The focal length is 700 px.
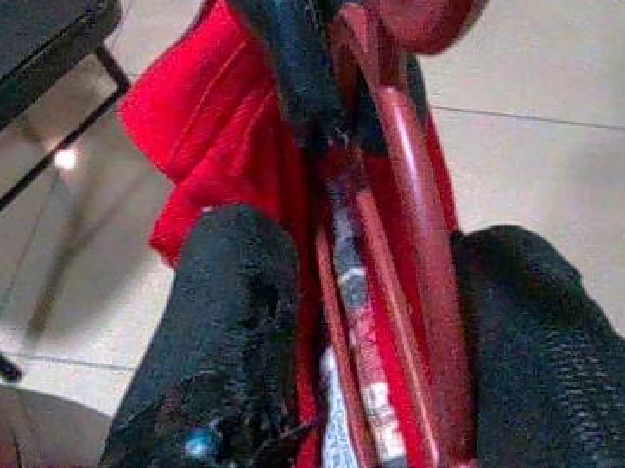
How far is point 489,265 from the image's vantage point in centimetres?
7.8

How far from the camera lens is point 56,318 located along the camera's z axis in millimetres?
989

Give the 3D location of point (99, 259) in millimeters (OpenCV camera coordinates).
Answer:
(-315, 38, 1038)

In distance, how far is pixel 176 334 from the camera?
0.072 meters

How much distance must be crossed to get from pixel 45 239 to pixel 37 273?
0.060 meters

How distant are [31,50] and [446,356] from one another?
803 mm

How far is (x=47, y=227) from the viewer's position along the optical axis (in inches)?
42.20

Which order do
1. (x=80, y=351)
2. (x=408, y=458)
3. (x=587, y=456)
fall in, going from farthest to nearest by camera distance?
(x=80, y=351) → (x=408, y=458) → (x=587, y=456)

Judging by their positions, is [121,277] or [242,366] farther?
[121,277]

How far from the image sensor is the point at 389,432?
4.10 inches

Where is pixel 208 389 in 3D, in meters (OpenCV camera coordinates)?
(-0.009, 0.014, 0.064)

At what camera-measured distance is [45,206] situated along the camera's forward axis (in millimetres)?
1093

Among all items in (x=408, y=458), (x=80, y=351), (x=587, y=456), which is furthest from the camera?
(x=80, y=351)

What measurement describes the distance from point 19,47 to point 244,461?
32.24 inches

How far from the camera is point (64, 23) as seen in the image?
799 millimetres

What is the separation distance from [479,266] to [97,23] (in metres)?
0.846

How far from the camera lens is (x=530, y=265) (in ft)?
0.251

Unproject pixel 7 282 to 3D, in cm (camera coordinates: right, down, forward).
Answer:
(-44.4, 7.0, 102.4)

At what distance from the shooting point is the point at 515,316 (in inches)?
2.82

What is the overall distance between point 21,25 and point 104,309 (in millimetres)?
405

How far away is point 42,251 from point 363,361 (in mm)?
1024

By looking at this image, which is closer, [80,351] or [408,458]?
[408,458]

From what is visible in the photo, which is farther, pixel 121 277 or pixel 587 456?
pixel 121 277
